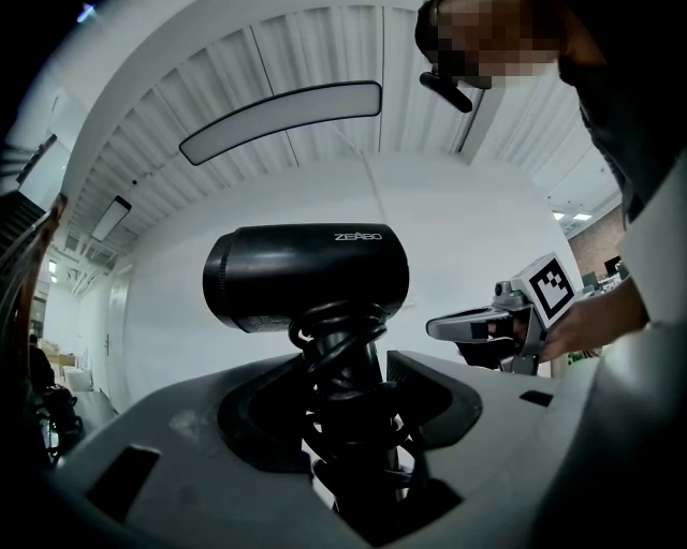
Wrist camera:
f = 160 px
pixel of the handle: (345, 413)
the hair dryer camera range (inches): 3.7
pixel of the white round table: not in the image
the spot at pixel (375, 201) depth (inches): 39.3
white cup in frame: no
